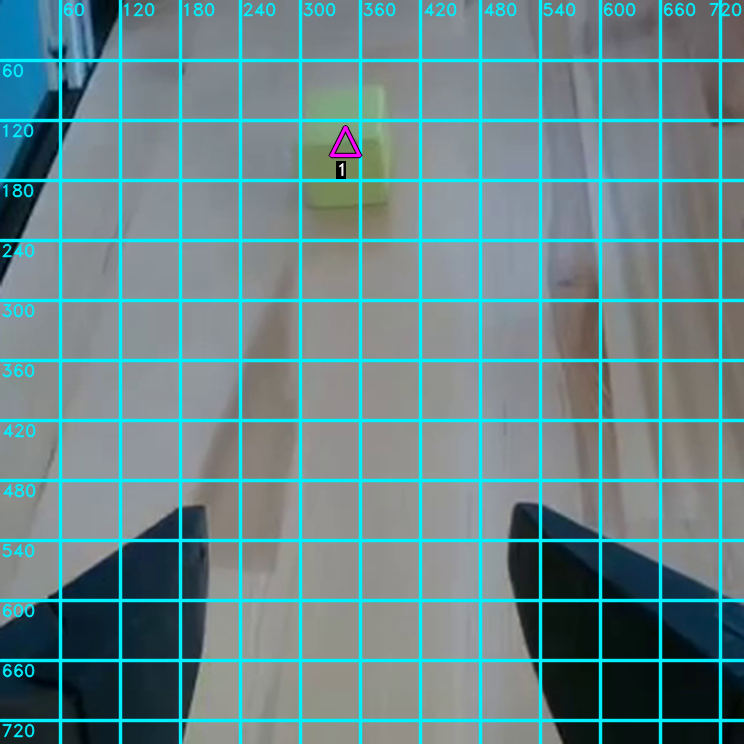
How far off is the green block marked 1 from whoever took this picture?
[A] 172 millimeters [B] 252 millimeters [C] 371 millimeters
B
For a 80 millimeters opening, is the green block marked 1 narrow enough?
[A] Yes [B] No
A
